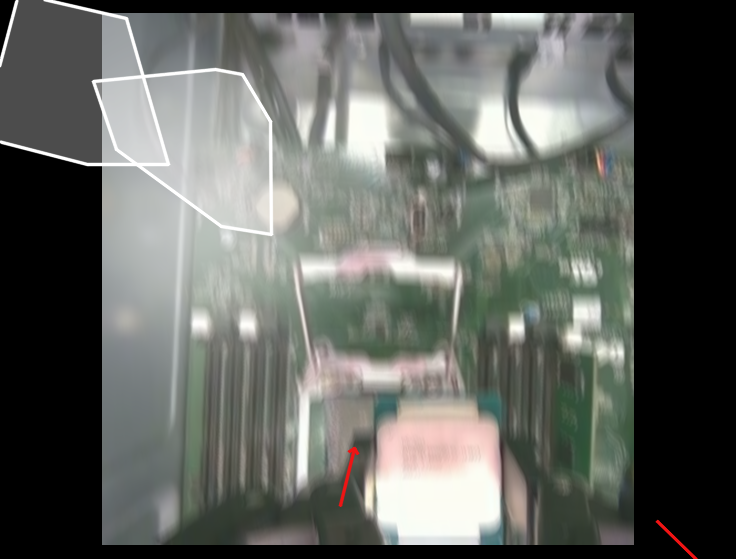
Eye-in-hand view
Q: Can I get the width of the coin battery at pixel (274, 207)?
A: about 2.3 centimetres
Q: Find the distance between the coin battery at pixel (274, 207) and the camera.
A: about 20.0 centimetres
